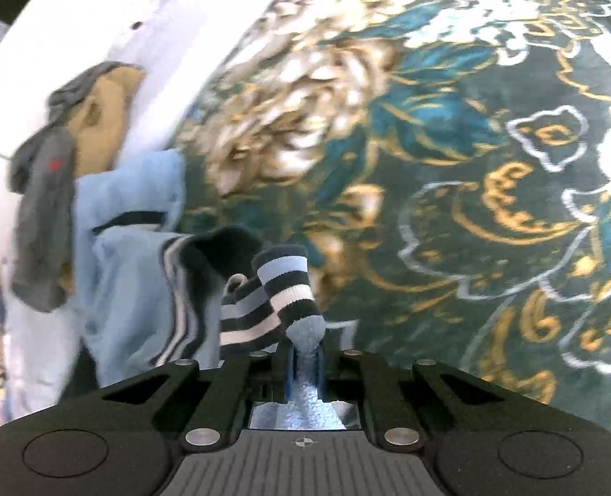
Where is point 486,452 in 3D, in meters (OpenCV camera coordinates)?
(0.033, 0.036, 0.046)

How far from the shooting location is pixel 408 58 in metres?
0.24

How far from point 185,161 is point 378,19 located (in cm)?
27.1

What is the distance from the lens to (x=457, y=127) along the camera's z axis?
0.20 m

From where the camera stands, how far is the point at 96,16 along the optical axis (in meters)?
1.06

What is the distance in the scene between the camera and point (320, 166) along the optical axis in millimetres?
255

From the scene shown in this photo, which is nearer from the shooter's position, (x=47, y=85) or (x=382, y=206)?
(x=382, y=206)

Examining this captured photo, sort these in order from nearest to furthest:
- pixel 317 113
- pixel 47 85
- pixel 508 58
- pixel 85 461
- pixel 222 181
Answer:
pixel 85 461 < pixel 508 58 < pixel 317 113 < pixel 222 181 < pixel 47 85

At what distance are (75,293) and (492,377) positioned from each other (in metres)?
0.43

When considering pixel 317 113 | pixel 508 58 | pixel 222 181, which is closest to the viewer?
pixel 508 58

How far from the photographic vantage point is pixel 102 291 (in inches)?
12.07

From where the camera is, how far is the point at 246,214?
0.937ft

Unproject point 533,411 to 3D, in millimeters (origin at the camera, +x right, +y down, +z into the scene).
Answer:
(50, 35, 55)

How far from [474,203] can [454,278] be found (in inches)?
1.82

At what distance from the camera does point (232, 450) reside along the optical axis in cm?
5.1

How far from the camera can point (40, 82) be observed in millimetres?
1031

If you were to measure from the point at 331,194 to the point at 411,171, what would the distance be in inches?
2.37

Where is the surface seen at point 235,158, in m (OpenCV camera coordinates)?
(-0.069, -0.089, 0.321)

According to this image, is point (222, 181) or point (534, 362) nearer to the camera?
point (534, 362)

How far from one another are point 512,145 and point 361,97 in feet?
0.42

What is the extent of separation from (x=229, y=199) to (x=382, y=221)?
15.4 cm

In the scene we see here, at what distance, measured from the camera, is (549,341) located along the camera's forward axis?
134mm
